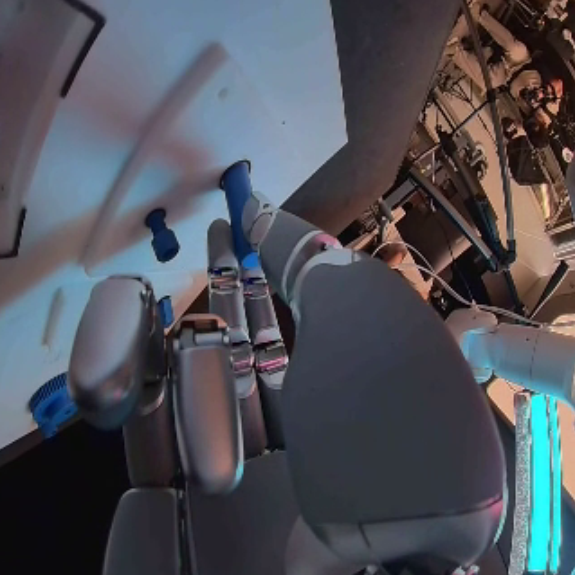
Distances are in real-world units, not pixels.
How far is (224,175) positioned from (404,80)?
0.184m

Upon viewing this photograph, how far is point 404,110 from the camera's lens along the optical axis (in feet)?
0.779

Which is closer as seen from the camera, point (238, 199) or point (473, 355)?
point (238, 199)

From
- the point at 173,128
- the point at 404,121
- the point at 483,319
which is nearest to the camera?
the point at 173,128

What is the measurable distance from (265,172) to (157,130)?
0.093 m

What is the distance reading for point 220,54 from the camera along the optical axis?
0.254ft

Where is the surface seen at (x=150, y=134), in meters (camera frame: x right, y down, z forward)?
(-0.056, -0.050, 0.083)

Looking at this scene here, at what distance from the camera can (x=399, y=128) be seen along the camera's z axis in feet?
0.904

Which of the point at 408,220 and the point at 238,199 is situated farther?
the point at 408,220

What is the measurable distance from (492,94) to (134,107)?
69.7 centimetres

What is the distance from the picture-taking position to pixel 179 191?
0.118 meters

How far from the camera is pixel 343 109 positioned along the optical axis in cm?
17.0

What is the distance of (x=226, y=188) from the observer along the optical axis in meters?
0.131

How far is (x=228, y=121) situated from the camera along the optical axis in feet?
0.343

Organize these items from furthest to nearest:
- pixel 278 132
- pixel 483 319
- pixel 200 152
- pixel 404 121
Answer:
pixel 483 319, pixel 404 121, pixel 278 132, pixel 200 152

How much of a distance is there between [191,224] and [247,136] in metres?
0.059

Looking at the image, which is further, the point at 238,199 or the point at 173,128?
the point at 238,199

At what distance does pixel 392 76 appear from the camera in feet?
0.545

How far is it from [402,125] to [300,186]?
16.7 cm

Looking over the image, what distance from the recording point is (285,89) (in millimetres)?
117

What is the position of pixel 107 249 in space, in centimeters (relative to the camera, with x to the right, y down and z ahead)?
(-9.6, -1.7, 10.9)

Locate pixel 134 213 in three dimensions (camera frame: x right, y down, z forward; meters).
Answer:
(-0.076, -0.030, 0.105)

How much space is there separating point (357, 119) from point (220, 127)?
0.148 metres
